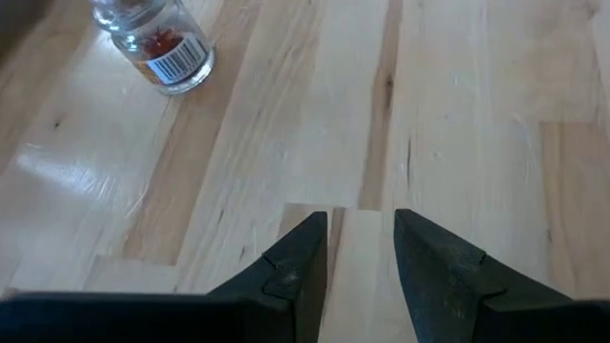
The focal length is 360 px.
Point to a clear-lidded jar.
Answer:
[156,29]

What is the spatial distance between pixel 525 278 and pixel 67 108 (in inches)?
10.08

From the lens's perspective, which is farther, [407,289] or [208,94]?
[208,94]

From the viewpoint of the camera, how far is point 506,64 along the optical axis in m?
0.167

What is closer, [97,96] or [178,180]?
[178,180]

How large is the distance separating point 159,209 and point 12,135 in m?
0.127

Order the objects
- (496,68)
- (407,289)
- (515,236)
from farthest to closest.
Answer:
1. (496,68)
2. (515,236)
3. (407,289)

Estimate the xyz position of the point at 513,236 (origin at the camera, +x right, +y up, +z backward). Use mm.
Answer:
(79, -25, -134)

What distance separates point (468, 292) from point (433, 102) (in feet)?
0.408

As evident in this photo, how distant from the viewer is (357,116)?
17.4cm

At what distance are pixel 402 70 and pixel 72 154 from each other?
18.8 cm

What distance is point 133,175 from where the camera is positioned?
0.632 feet

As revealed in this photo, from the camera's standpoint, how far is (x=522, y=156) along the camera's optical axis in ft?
0.479

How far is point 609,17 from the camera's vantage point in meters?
0.164

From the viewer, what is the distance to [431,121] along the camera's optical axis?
164mm

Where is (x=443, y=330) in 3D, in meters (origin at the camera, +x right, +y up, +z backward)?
(0.028, -0.032, -0.072)

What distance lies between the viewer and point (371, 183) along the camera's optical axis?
0.158 meters

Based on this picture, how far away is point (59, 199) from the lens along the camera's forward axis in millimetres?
198
